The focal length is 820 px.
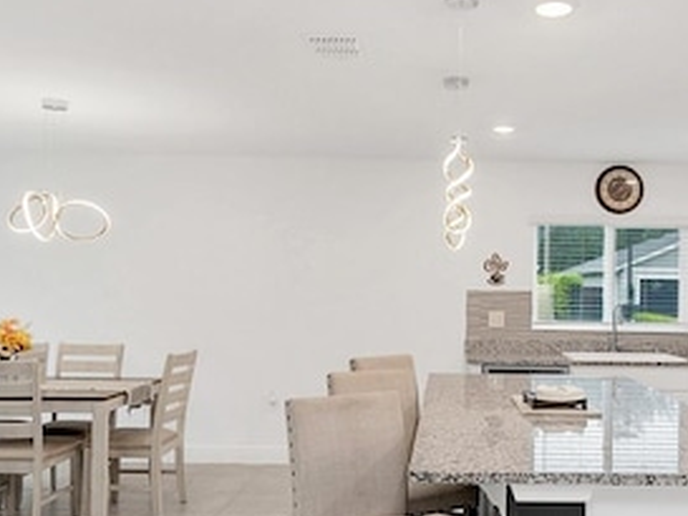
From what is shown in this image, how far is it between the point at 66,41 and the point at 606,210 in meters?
4.09

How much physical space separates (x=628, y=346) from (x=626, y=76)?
2.93 m

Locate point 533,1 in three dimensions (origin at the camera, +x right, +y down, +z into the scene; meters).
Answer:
(0.66, -0.89, 2.80)

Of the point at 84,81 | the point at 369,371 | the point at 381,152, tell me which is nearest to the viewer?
the point at 369,371

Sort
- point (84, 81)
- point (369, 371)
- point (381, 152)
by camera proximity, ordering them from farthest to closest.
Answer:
point (381, 152) → point (84, 81) → point (369, 371)

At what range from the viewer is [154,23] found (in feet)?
10.9

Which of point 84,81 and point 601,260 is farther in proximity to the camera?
point 601,260

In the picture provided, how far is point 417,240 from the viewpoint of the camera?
635 cm

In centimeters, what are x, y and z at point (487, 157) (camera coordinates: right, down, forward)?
(111, -77, 616)

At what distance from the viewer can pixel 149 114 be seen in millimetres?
5045

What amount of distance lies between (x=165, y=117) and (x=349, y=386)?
2.39 metres

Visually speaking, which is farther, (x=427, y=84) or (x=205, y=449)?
(x=205, y=449)

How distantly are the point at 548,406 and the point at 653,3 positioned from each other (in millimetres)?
1531

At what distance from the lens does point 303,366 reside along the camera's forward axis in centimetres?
642

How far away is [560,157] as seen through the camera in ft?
19.7

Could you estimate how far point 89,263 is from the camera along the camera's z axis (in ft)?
21.9

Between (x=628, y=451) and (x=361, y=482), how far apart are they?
842 millimetres

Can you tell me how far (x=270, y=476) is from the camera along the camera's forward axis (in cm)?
597

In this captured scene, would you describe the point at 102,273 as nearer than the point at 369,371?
No

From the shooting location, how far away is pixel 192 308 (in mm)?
6571

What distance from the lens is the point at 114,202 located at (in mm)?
6672

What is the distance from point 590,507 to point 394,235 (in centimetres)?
439

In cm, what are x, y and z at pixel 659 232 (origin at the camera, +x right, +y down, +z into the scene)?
(252, -20, 624)
